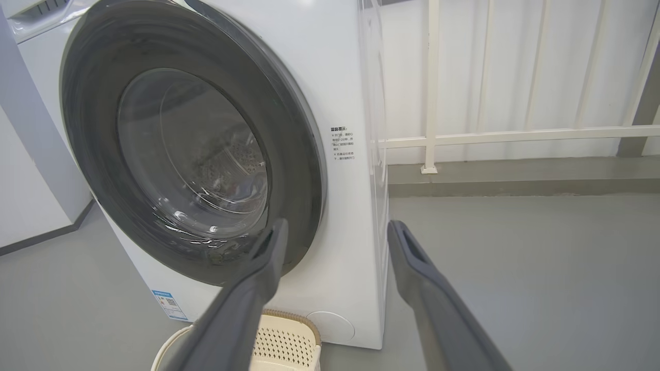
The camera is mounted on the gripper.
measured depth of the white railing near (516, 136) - 1.025 m.
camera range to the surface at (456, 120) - 1.081 m.
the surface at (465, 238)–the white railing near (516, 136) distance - 0.528 m.
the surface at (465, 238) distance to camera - 0.842 m.
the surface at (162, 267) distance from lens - 0.572 m.
